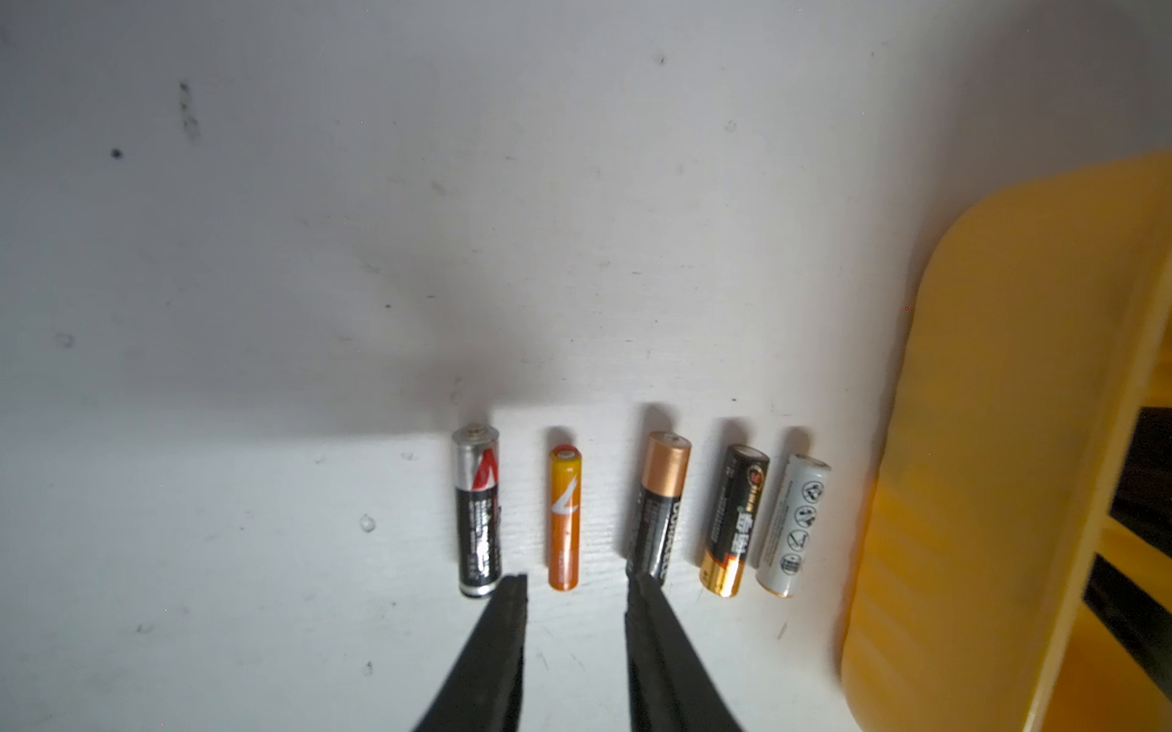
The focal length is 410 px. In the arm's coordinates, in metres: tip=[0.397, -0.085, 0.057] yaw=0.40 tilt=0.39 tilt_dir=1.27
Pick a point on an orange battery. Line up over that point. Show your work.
Orange battery: pixel (563, 455)
Where the gripper would land: (552, 512)
Offset right in the image ~ 0.005 m
Offset up in the image ~ 0.016 m
Image right, in the arm's axes = (cos(yaw), sin(yaw)) = (cos(0.40), sin(0.40)) = (0.921, 0.389)
Image up, in the arm's axes = (-sin(yaw), cos(yaw)) = (-0.389, 0.921)
Move = offset right * image right + offset up * image up = 0.005 * (0.921, 0.389) + 0.016 * (-0.389, 0.921) = (-0.002, 0.017) m
Goal = tip + move = (0.397, -0.085) + (-0.002, 0.017) = (0.395, -0.068) m
Distance to move = sqrt((-0.002)**2 + 0.017**2) = 0.017 m
Lined up already (within 0.02 m)? 0.017 < 0.02, so yes
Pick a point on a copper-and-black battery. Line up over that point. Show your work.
Copper-and-black battery: pixel (746, 463)
Where the gripper would land: (552, 512)
Offset right in the image ~ 0.066 m
Offset up in the image ~ 0.009 m
Image right, in the arm's axes = (cos(yaw), sin(yaw)) = (cos(0.40), sin(0.40)) = (0.921, 0.389)
Image up, in the arm's axes = (-sin(yaw), cos(yaw)) = (-0.389, 0.921)
Move = offset right * image right + offset up * image up = 0.066 * (0.921, 0.389) + 0.009 * (-0.389, 0.921) = (0.057, 0.034) m
Goal = tip + move = (0.397, -0.085) + (0.057, 0.034) = (0.454, -0.051) m
Distance to move = sqrt(0.057**2 + 0.034**2) = 0.066 m
Lined up already (within 0.02 m)? 0.066 >= 0.02, so no
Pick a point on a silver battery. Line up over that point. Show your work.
Silver battery: pixel (803, 481)
Where the gripper would land: (552, 512)
Offset right in the image ~ 0.090 m
Offset up in the image ~ 0.000 m
Image right, in the arm's axes = (cos(yaw), sin(yaw)) = (cos(0.40), sin(0.40)) = (0.921, 0.389)
Image up, in the arm's axes = (-sin(yaw), cos(yaw)) = (-0.389, 0.921)
Move = offset right * image right + offset up * image up = 0.090 * (0.921, 0.389) + 0.000 * (-0.389, 0.921) = (0.083, 0.035) m
Goal = tip + move = (0.397, -0.085) + (0.083, 0.035) = (0.480, -0.050) m
Distance to move = sqrt(0.083**2 + 0.035**2) = 0.090 m
Lined up already (within 0.02 m)? 0.090 >= 0.02, so no
